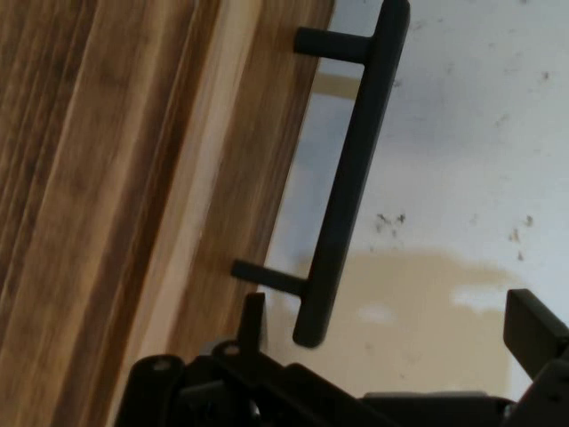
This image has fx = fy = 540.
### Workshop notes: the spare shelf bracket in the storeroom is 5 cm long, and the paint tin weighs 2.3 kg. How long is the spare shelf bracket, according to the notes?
The spare shelf bracket is 5 cm long.

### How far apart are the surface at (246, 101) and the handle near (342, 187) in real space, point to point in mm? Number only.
64

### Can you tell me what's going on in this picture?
A black bar handle sticks out from a brown wooden panel with light and dark grain. Beside it is a pale surface with tan patches and small dark specks. Dark gripper parts show along the bottom and right edges.

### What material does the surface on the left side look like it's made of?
Brown, striped wood grain

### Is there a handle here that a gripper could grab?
Yes, there is a black bar handle in view.

